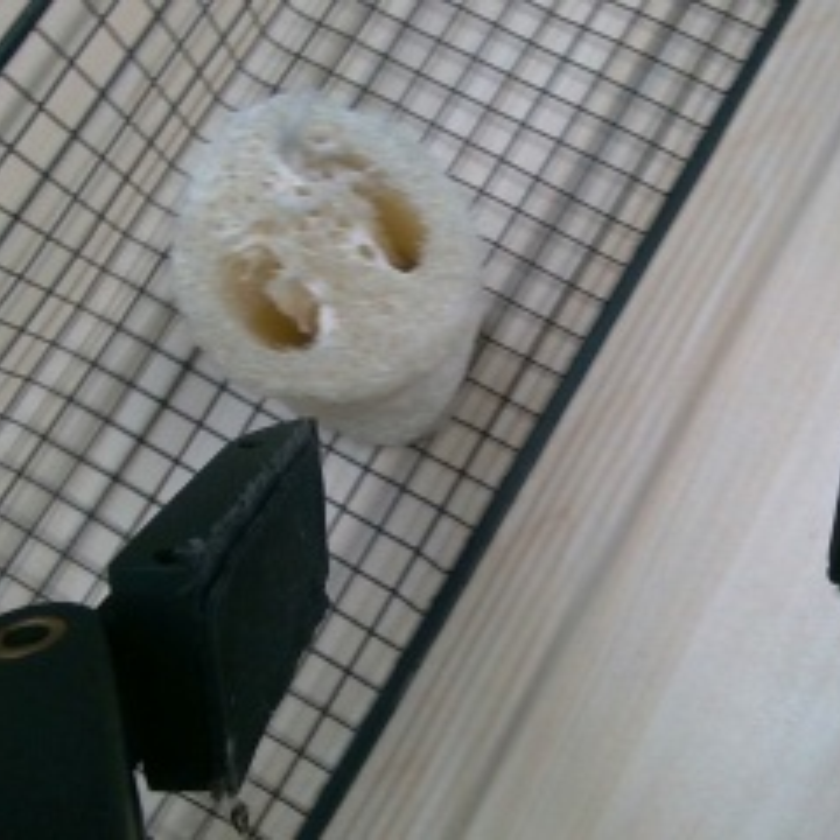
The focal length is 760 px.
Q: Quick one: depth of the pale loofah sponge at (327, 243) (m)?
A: Depth: 0.152 metres.
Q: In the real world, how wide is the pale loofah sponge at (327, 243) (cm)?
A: I'd put it at 6.2 centimetres.
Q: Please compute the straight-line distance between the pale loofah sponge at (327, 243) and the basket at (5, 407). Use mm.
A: About 145 millimetres apart.
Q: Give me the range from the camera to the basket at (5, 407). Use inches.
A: Estimated at 9.1 inches.
